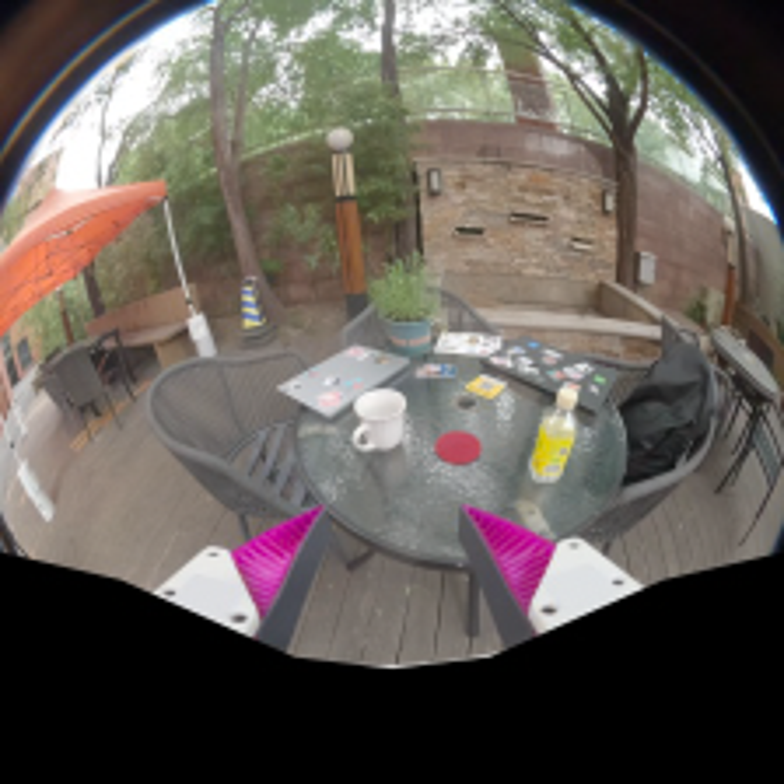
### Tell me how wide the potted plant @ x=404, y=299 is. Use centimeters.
Approximately 16.4 centimeters.

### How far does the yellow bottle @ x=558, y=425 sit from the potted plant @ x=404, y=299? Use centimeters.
It's about 56.3 centimeters.

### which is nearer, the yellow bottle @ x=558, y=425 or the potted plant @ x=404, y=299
That's the yellow bottle.

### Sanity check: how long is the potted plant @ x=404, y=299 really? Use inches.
That's around 11.2 inches.

